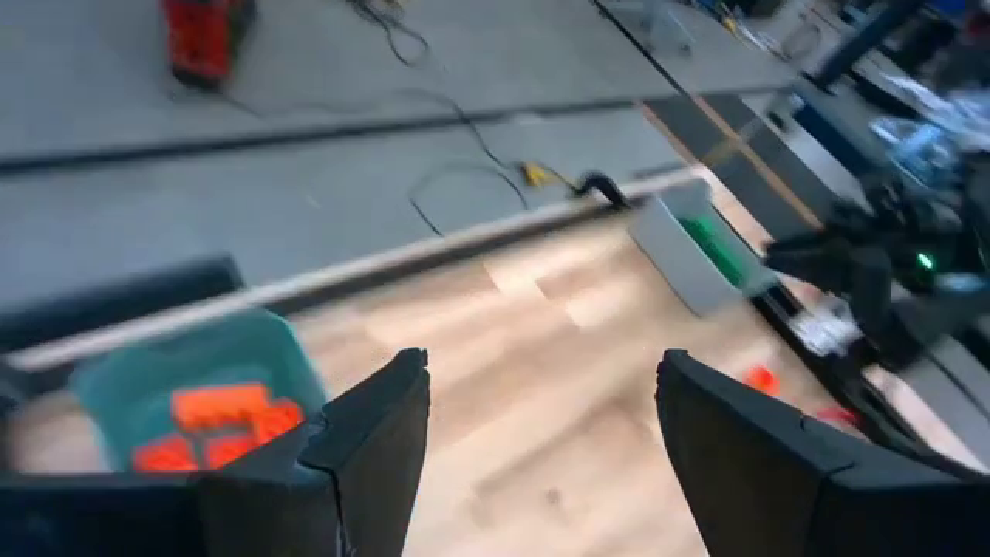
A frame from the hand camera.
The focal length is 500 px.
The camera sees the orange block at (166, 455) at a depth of 37 cm.
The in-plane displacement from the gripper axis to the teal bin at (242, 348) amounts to 23 cm left and 14 cm down.
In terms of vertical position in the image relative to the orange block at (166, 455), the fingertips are further up.
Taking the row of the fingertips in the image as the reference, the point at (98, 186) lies above it.
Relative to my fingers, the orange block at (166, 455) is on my left.
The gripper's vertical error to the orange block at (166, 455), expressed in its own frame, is 20 cm down.
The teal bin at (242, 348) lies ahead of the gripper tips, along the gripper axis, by 29 cm.
